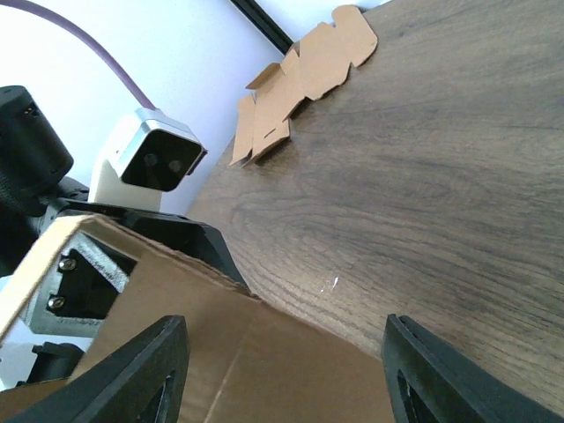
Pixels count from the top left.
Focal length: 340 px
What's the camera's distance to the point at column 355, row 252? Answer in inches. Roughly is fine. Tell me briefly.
The point at column 355, row 252 sits 13 inches from the camera.
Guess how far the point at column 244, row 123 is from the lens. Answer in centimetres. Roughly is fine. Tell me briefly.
The camera is separated from the point at column 244, row 123 by 74 centimetres.
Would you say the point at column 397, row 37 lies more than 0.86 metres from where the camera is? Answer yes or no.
No
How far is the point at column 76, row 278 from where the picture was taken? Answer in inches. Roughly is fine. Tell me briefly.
Looking through the camera, the point at column 76, row 278 is about 7 inches away.
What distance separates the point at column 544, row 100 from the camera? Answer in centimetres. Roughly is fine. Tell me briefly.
The point at column 544, row 100 sits 27 centimetres from the camera.
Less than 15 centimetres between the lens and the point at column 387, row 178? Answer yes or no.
No
